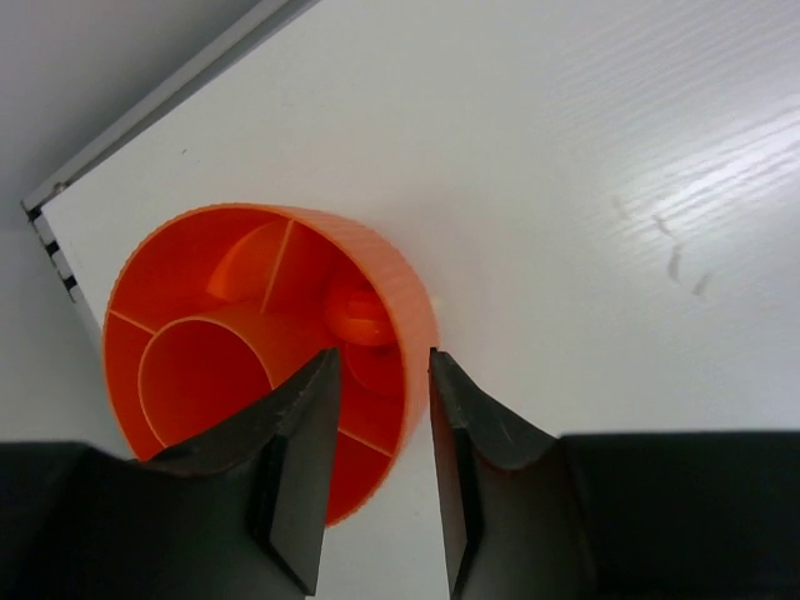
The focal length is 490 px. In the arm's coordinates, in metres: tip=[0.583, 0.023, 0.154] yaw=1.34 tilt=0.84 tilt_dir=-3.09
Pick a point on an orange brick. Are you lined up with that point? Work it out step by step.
Orange brick: pixel (360, 316)
Going straight down, the gripper lands at: (461, 316)
Gap right in the image ≈ -0.034 m
Gap up in the image ≈ 0.006 m
Image right, in the arm's axes = (cos(yaw), sin(yaw)) = (cos(1.34), sin(1.34)) = (0.229, 0.973)
Image up, in the arm's axes = (-sin(yaw), cos(yaw)) = (-0.973, 0.229)
Move = gap right × image right + gap up × image up = -0.034 × (0.229, 0.973) + 0.006 × (-0.973, 0.229) = (-0.014, -0.032) m
Target = tip + move = (0.583, 0.023) + (-0.014, -0.032) = (0.569, -0.009) m
Length of the move = √((-0.014)² + (-0.032)²) = 0.035 m
Lined up (within 0.02 m)? 0.035 ≥ 0.02, so no
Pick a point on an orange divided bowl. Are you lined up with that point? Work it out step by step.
Orange divided bowl: pixel (406, 301)
Going straight down, the gripper lands at: (461, 316)
Gap right in the image ≈ -0.012 m
Gap up in the image ≈ 0.014 m
Image right, in the arm's axes = (cos(yaw), sin(yaw)) = (cos(1.34), sin(1.34)) = (0.229, 0.973)
Image up, in the arm's axes = (-sin(yaw), cos(yaw)) = (-0.973, 0.229)
Move = gap right × image right + gap up × image up = -0.012 × (0.229, 0.973) + 0.014 × (-0.973, 0.229) = (-0.016, -0.008) m
Target = tip + move = (0.583, 0.023) + (-0.016, -0.008) = (0.567, 0.015) m
Length of the move = √((-0.016)² + (-0.008)²) = 0.018 m
Lined up (within 0.02 m)? 0.018 < 0.02, so yes
